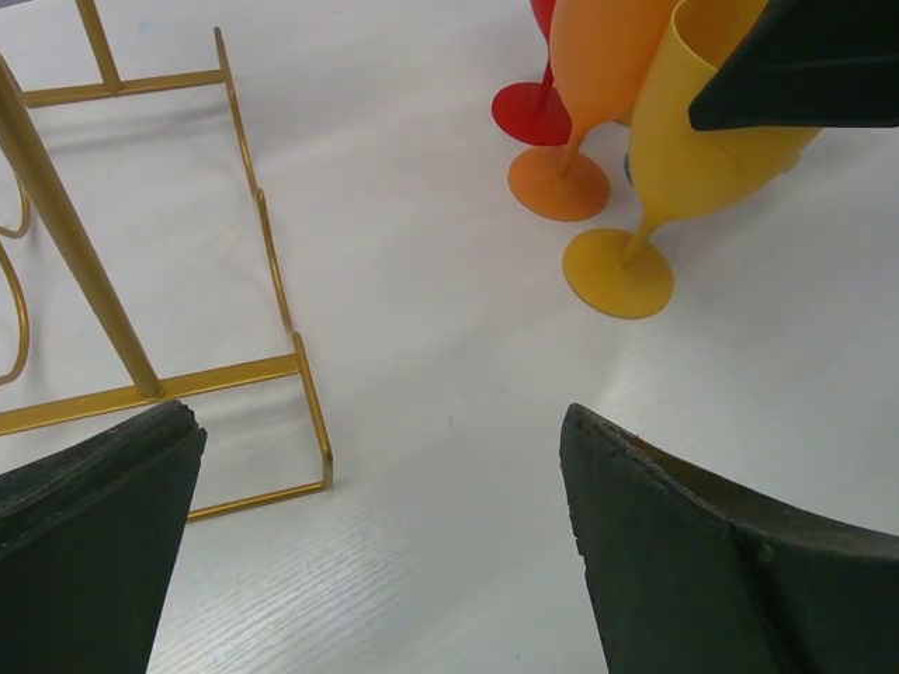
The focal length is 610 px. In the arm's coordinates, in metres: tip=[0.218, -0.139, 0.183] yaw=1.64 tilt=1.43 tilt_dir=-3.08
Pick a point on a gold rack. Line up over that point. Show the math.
Gold rack: pixel (0, 98)
Where the gripper would land: (364, 562)
Gap right in the picture ≈ -0.094 m
Gap up in the picture ≈ 0.064 m
Picture right, in the arm's axes = (cos(yaw), sin(yaw)) = (cos(1.64), sin(1.64)) = (-0.069, 0.998)
Picture up, in the arm's axes = (-sin(yaw), cos(yaw)) = (-0.998, -0.069)
Move = gap right × picture right + gap up × picture up = -0.094 × (-0.069, 0.998) + 0.064 × (-0.998, -0.069) = (-0.057, -0.098) m
Goal = tip + move = (0.218, -0.139) + (-0.057, -0.098) = (0.161, -0.237) m
Distance to move = √((-0.057)² + (-0.098)²) = 0.113 m
Lined up before the move (within 0.02 m)? 0.113 ≥ 0.02, so no
